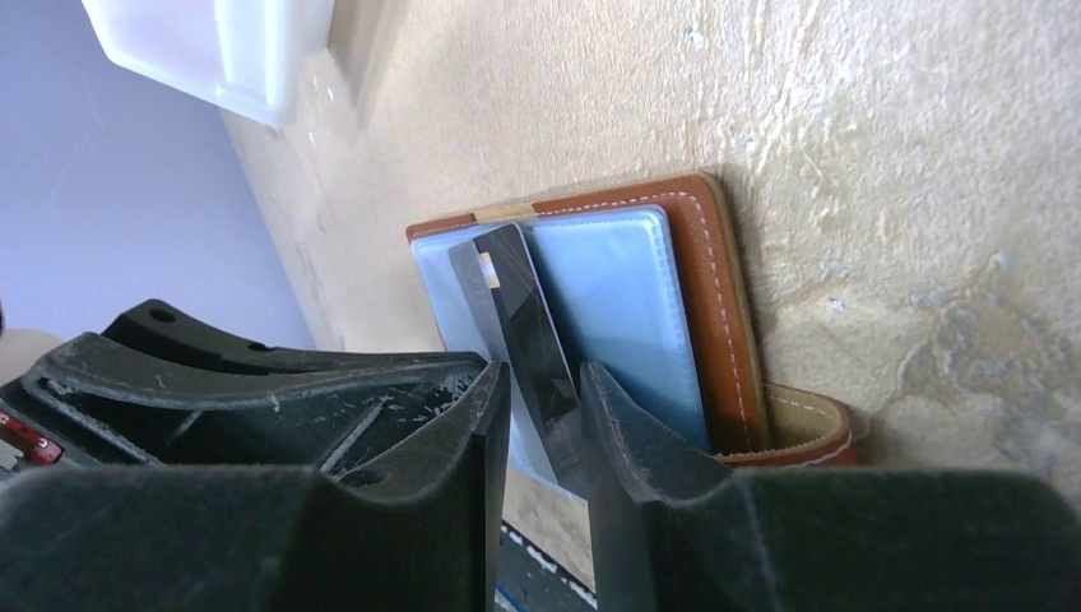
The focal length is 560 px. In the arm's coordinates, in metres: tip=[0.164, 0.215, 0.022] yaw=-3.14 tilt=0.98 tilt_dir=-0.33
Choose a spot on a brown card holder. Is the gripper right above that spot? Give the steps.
Brown card holder: pixel (778, 426)
Where the gripper would land: (544, 371)
Gap right in the image ~ 0.059 m
Gap up in the image ~ 0.021 m (measured parallel to the ground, though from here the point appears below the landing spot)
Image right, in the arm's axes = (cos(yaw), sin(yaw)) = (cos(-3.14), sin(-3.14)) = (-1.000, -0.002)
Image up, in the arm's axes = (-sin(yaw), cos(yaw)) = (0.002, -1.000)
Move = gap right * image right + gap up * image up = 0.059 * (-1.000, -0.002) + 0.021 * (0.002, -1.000) = (-0.059, -0.021) m
New position = tip + move = (0.164, 0.215) + (-0.059, -0.021) = (0.105, 0.194) m
Length of the move = sqrt((-0.059)**2 + (-0.021)**2) = 0.063 m
Lined up (within 0.02 m)? 0.063 >= 0.02, so no
